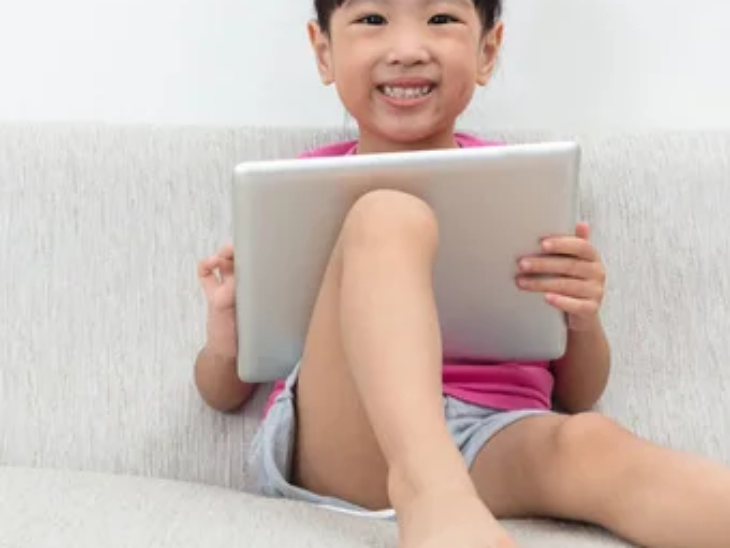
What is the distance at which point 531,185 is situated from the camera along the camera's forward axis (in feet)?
4.03

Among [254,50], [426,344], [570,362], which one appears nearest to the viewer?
[426,344]

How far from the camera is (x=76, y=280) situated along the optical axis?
1566 millimetres

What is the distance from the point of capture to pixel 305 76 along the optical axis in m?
1.82

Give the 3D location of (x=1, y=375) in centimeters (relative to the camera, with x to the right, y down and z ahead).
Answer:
(-41, 11, 153)

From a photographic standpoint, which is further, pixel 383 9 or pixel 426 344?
pixel 383 9

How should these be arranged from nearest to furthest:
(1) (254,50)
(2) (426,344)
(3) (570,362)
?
(2) (426,344) → (3) (570,362) → (1) (254,50)

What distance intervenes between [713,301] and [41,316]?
30.1 inches

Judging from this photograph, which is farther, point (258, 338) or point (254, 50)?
point (254, 50)

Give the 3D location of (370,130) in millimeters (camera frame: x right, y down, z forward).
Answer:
(6, -162, 1546)

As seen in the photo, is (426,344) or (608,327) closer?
(426,344)

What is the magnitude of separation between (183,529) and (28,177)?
0.61 meters

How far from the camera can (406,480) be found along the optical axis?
3.64 ft

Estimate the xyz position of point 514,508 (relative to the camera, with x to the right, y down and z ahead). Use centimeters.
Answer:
(14, 22, 131)

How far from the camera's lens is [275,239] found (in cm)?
126

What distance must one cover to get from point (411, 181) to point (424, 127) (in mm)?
302

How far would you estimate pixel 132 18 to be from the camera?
1.80m

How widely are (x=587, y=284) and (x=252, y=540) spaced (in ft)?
1.35

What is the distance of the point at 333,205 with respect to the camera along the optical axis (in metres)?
1.23

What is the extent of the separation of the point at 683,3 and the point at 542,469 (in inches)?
32.2

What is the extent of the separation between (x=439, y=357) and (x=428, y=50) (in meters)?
0.45

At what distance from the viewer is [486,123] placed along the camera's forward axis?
185 centimetres

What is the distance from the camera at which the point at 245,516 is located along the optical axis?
1193mm
